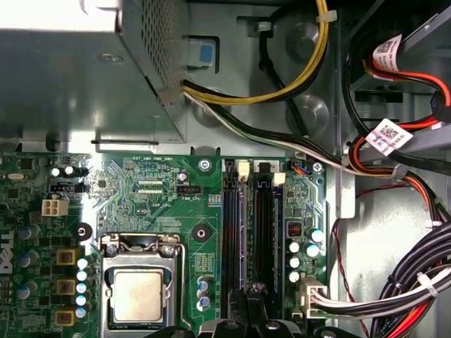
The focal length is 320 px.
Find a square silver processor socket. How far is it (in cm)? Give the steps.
Position in the image: (138, 289)
Endpoints: (137, 269), (137, 323)
Size in pixels = 323 - 269 = 54 px
Real size ~ 3.3 cm
Depth = focal length * real size / size in pixels = 320 * 3.3 / 54 = 19.6 cm
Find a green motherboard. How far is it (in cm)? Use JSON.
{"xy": [77, 236], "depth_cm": 20.1}
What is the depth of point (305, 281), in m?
0.190
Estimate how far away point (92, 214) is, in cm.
20.3
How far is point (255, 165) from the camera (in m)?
0.206
